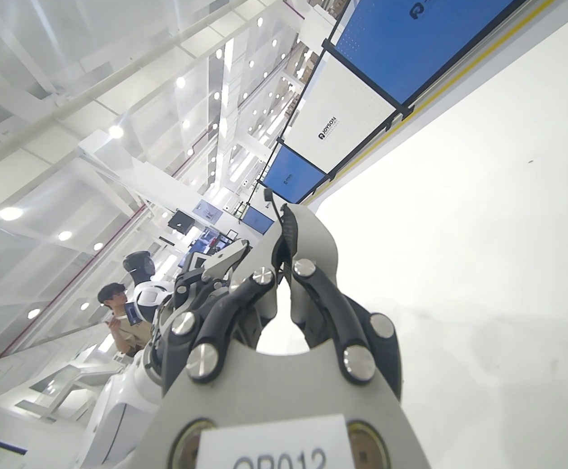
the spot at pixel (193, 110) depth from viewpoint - 4120 millimeters.
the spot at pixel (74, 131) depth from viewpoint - 2597 millimeters.
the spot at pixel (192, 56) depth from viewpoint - 3072 millimeters.
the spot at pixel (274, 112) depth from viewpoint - 5458 millimeters.
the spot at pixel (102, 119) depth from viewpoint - 2687 millimeters.
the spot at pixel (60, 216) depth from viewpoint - 3394 millimeters.
